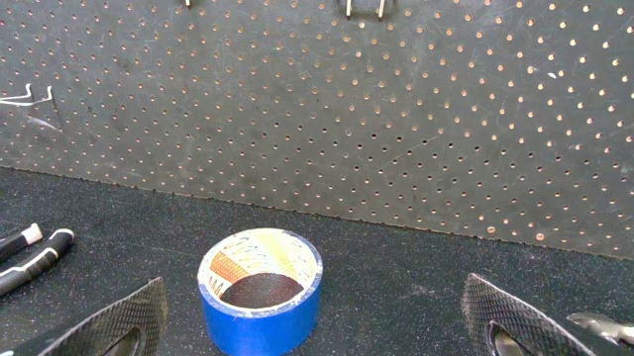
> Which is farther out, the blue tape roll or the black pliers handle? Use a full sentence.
As for the blue tape roll and the black pliers handle, the farther away is the black pliers handle.
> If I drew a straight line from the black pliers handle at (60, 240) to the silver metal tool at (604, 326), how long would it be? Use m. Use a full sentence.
From the black pliers handle at (60, 240) to the silver metal tool at (604, 326) it is 0.476 m.
